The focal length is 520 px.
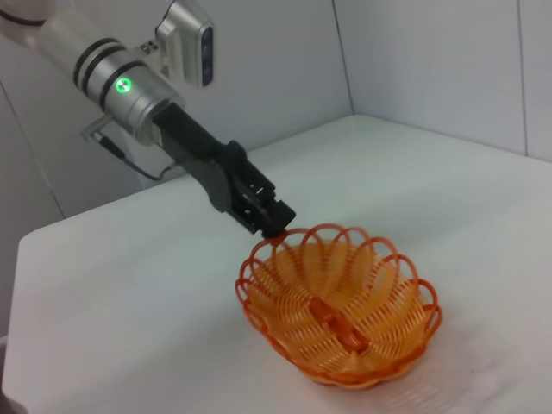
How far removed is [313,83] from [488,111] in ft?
1.270

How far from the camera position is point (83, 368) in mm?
469

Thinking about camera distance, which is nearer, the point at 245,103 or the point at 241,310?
the point at 241,310

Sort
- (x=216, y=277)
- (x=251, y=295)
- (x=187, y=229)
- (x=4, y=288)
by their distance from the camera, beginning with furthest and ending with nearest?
(x=4, y=288)
(x=187, y=229)
(x=216, y=277)
(x=251, y=295)

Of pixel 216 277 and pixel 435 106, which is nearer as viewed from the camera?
pixel 216 277

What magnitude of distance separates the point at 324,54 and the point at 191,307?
623 mm

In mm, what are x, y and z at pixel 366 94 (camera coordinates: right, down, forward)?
(156, -208, 958)

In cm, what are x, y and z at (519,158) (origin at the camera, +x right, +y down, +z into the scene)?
(29.1, -6.1, 64.4)

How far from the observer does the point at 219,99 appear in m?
0.923

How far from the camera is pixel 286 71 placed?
0.958 meters

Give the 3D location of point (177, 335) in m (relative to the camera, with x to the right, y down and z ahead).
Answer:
(-0.096, 0.116, 0.480)

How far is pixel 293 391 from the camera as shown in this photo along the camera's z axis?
379 mm

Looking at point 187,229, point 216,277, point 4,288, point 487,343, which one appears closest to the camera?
point 487,343

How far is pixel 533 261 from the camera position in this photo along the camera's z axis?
1.473 ft

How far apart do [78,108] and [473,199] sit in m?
0.834

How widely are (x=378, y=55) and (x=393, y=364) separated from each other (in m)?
0.648

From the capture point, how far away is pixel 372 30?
86.7 centimetres

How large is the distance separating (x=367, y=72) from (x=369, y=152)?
199 mm

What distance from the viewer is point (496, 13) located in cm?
60.8

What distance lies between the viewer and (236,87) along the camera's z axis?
3.046ft

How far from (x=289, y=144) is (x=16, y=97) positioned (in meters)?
0.551

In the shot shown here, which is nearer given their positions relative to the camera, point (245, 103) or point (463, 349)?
point (463, 349)

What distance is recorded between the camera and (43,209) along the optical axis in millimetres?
1120
